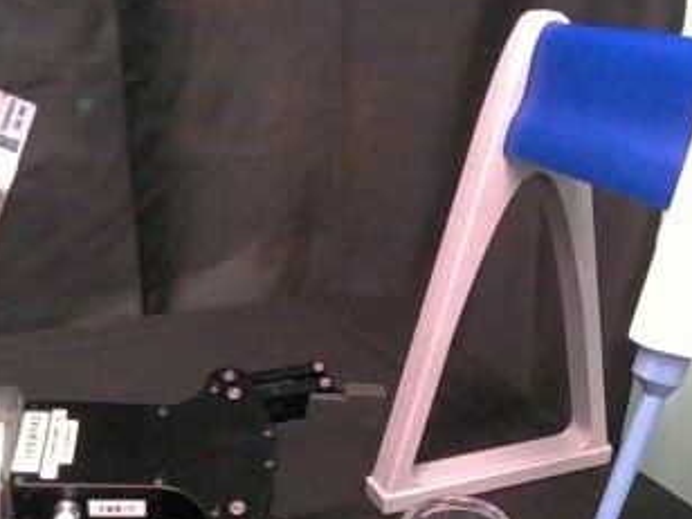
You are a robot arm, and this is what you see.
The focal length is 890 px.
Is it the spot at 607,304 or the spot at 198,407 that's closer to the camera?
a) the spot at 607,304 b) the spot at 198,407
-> b)
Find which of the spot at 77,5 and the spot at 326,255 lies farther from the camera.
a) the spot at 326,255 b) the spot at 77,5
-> a)
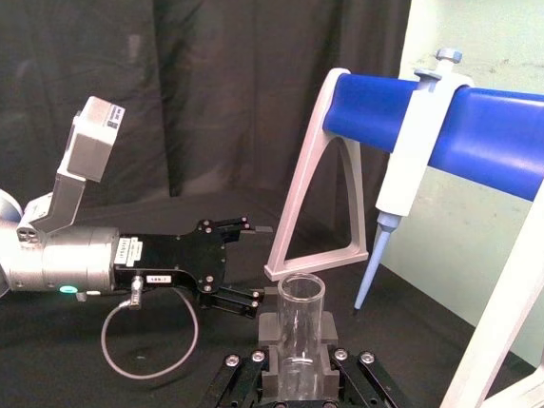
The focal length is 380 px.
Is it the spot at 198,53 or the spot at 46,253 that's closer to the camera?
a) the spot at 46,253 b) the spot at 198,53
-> a)
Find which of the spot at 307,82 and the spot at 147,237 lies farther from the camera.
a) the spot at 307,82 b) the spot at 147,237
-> a)
